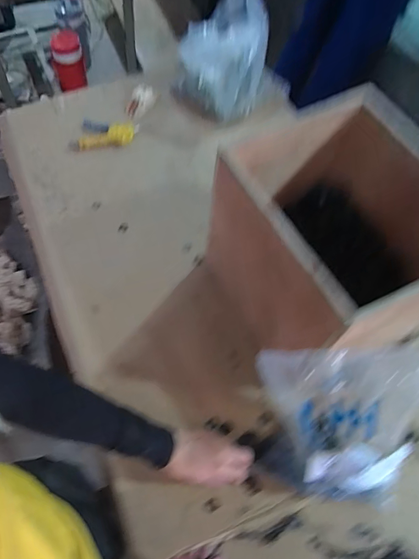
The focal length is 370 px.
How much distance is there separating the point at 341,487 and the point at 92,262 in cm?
61.1

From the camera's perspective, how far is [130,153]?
37.51 inches

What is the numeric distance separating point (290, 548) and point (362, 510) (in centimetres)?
12.9

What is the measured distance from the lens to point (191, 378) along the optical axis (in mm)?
628

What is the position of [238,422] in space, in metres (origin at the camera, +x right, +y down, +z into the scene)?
(0.047, 0.246, 0.584)

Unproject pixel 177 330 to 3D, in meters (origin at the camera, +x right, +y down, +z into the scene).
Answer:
(-0.064, 0.106, 0.683)

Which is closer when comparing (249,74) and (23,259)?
(249,74)

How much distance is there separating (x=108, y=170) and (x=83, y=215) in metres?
0.122

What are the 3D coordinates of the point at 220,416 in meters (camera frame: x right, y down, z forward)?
(0.016, 0.237, 0.588)

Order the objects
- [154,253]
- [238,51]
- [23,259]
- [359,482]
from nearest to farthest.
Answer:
[359,482] → [154,253] → [238,51] → [23,259]

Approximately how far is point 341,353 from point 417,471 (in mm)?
282

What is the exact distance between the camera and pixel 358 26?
5.021ft

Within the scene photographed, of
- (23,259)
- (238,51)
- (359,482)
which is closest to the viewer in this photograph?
(359,482)

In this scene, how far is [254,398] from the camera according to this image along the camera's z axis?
2.013ft

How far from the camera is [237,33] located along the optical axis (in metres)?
0.990

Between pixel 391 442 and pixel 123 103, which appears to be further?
pixel 123 103

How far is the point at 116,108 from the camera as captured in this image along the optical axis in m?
1.017

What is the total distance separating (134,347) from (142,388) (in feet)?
0.267

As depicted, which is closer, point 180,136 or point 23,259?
point 180,136

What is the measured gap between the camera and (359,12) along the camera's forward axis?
1517mm

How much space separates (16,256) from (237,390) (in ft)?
4.674

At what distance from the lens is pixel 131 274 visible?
2.499 ft

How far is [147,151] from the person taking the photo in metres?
0.959
